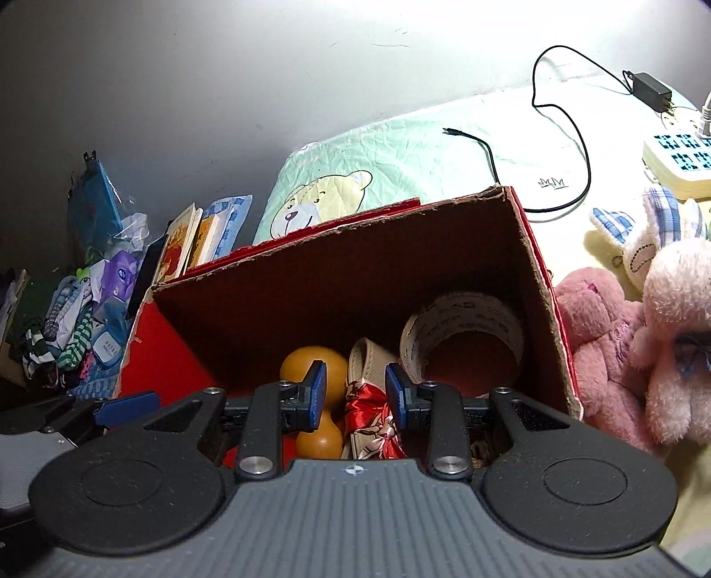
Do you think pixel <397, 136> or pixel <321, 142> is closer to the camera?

pixel <397, 136>

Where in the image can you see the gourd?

<295, 364>

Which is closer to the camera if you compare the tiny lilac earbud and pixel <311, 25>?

not visible

